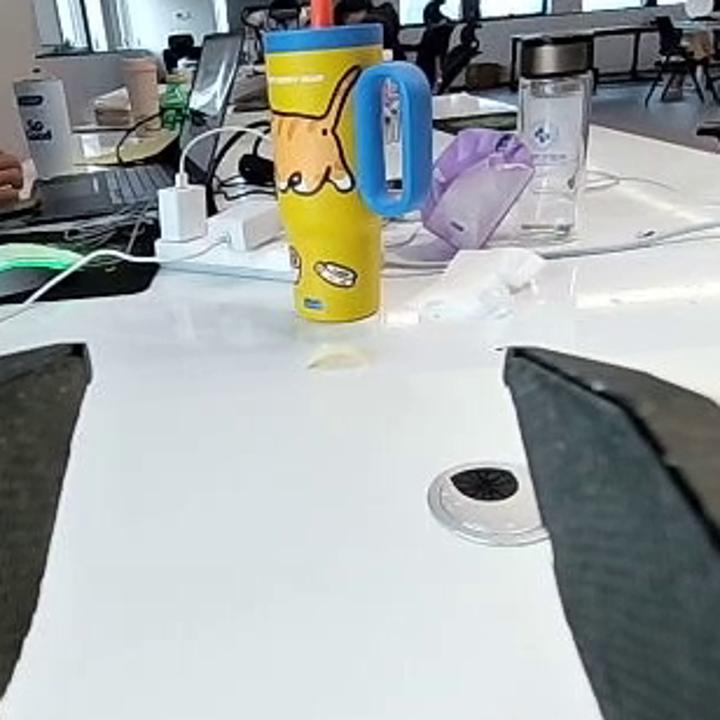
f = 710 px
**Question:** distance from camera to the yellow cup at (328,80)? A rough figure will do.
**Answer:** 47 cm

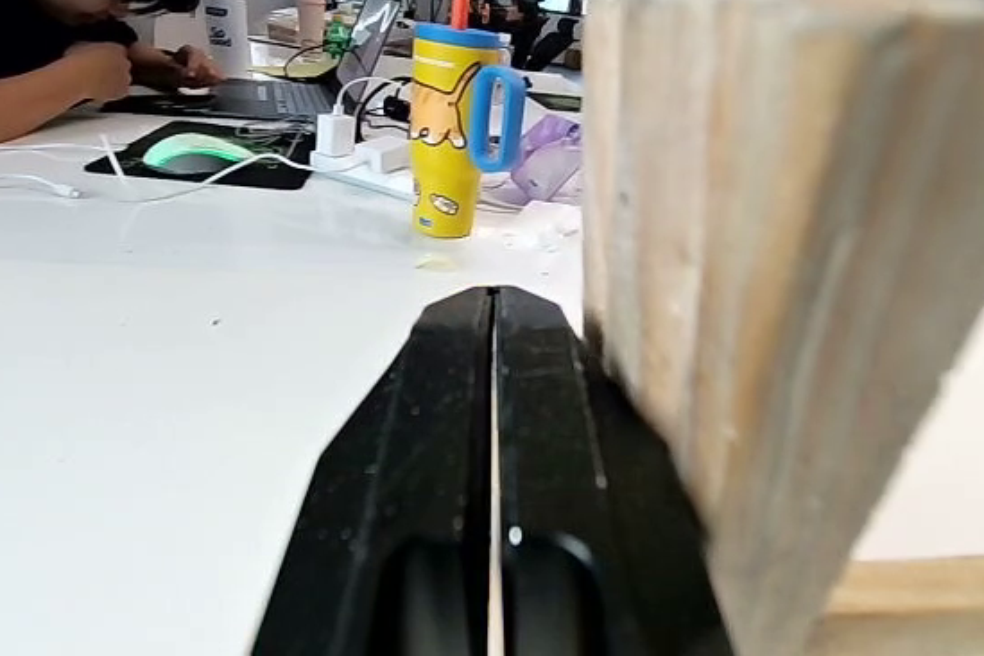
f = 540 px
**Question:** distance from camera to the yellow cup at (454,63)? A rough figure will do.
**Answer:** 51 cm

